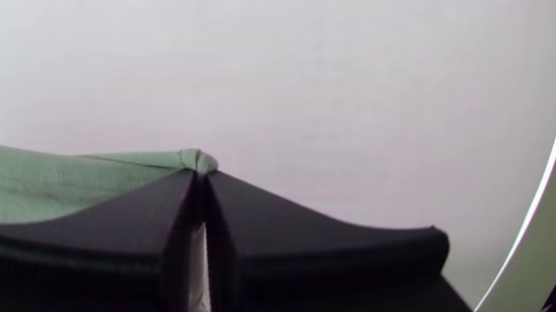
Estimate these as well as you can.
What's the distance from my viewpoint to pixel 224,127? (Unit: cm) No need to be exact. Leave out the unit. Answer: 48
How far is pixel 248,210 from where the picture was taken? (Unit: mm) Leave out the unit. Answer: 68
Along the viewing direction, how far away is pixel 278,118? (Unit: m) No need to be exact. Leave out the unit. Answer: 0.48
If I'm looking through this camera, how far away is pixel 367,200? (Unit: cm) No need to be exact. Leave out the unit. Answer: 55
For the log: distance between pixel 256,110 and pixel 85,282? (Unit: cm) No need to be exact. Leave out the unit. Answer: 44
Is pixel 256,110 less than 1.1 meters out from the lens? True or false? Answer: true
